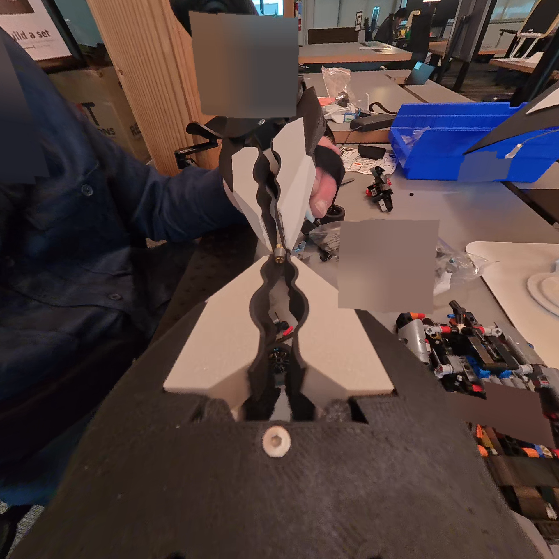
**Question:** By what amount is the grey table at (453,211) deeper than pixel (55,485)? (Unit: centimeters) Format: JSON
**Answer:** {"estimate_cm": 13.5}

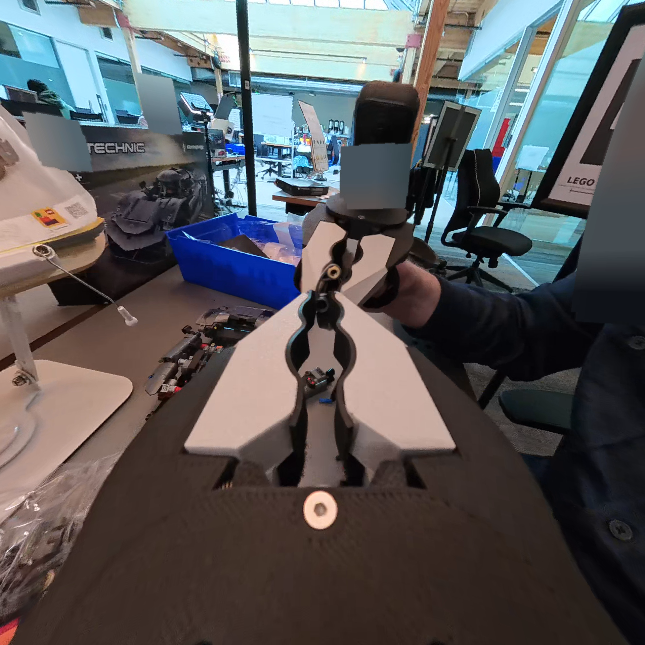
**Question:** By what amount is the tan pin at (331,270) deeper than the small lego assembly at (321,306)? (Unit: centimeters) Format: JSON
**Answer:** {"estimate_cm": 2.5}

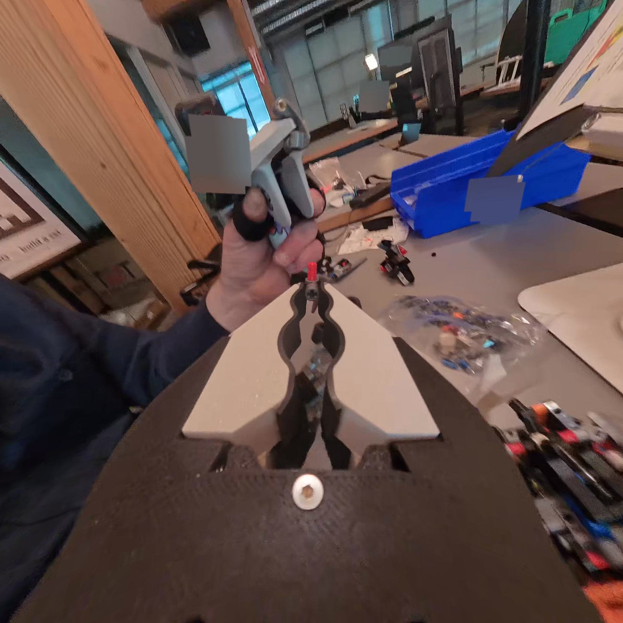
**Question:** By what amount is pixel (146,245) deeper than the red axle at (312,269)? (Unit: centimeters) Format: JSON
**Answer:** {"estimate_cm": 51.9}

